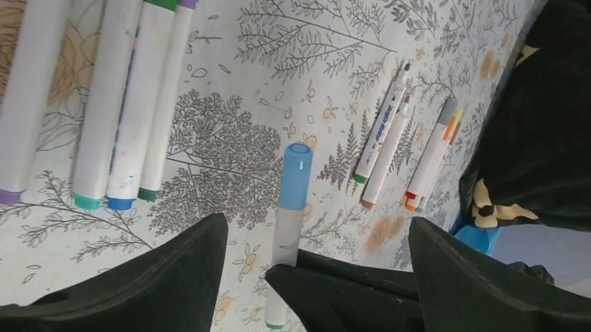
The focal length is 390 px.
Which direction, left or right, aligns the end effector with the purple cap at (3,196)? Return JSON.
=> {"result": "left"}
